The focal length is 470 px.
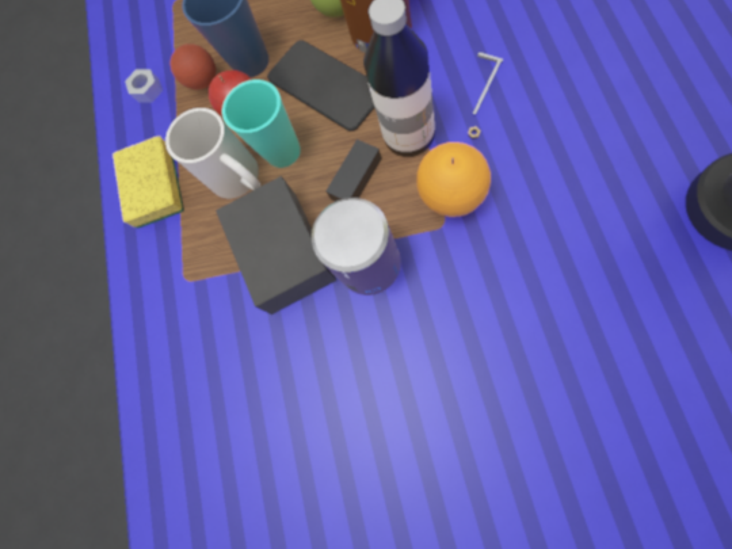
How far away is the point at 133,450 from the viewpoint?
0.54m

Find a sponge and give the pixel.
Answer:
(148, 183)

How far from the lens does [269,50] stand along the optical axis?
2.139ft

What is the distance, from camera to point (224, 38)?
564 millimetres

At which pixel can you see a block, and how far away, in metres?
(354, 171), 0.551 metres

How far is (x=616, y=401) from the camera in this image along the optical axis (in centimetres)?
45.9

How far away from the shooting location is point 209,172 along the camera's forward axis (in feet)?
1.76

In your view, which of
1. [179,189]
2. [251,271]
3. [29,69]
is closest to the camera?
[251,271]

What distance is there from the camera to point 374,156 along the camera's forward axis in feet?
1.81

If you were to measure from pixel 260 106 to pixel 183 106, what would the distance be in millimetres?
166

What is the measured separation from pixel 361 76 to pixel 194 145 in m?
0.23

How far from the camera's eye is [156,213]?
0.59 m

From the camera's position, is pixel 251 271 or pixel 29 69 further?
pixel 29 69

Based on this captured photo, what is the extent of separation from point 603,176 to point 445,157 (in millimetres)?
193

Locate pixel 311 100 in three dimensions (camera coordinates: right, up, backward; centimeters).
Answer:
(-7.1, 22.7, -60.8)

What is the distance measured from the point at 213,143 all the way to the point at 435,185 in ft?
0.96

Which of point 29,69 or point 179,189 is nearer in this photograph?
point 179,189

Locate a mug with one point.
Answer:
(214,167)

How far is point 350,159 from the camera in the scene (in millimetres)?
556

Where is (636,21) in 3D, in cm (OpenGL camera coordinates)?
(33.7, 31.7, -56.2)
